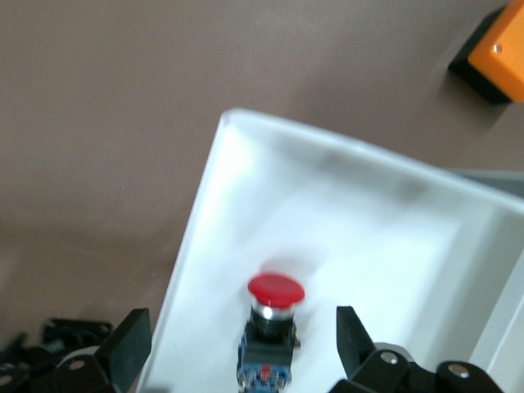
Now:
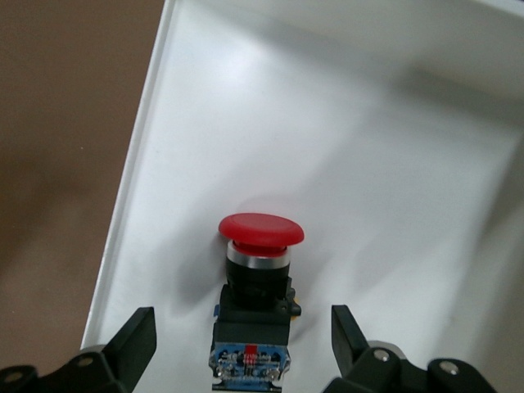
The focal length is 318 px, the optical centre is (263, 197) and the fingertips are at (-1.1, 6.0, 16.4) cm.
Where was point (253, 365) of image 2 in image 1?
[266, 378]
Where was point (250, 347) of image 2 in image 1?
[265, 367]
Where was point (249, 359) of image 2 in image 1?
[264, 374]
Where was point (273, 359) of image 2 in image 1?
[280, 375]
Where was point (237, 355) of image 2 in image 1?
[256, 371]
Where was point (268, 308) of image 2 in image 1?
[278, 341]
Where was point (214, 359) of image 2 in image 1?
[240, 373]
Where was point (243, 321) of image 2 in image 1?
[261, 350]
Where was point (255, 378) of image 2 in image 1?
[268, 387]
